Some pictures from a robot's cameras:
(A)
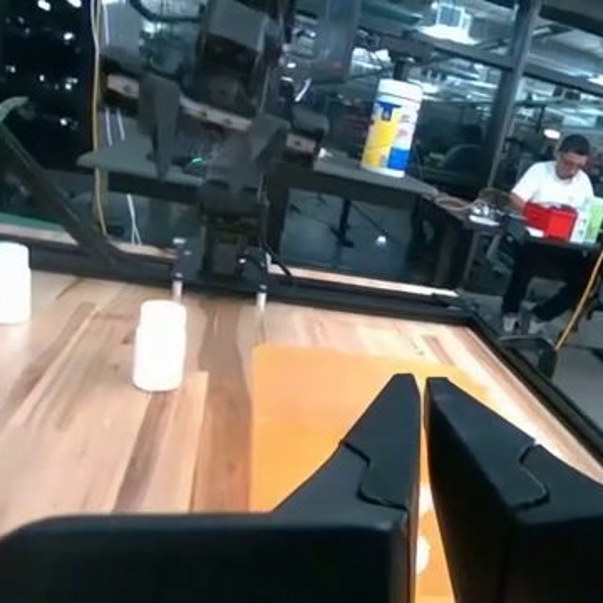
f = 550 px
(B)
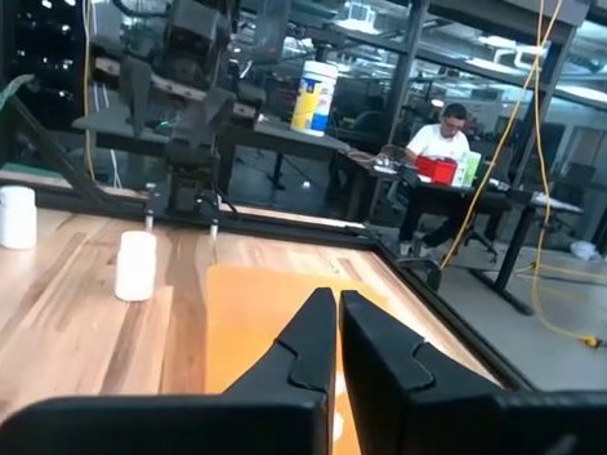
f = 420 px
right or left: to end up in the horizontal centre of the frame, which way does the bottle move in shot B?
right
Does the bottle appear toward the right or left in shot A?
left
